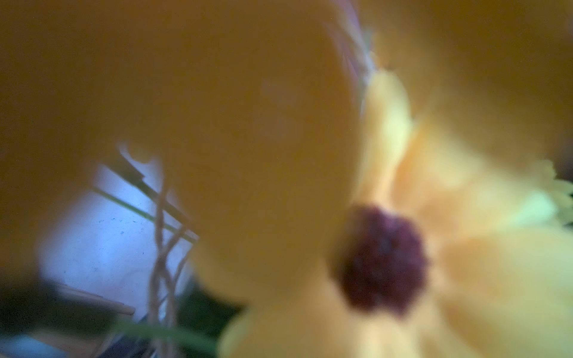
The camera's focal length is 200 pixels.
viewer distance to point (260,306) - 10.9 centimeters.
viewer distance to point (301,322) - 6.8 centimeters.
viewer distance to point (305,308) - 11.0 centimeters.
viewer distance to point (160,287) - 11.6 centimeters.
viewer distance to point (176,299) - 11.0 centimeters.
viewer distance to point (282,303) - 8.4 centimeters.
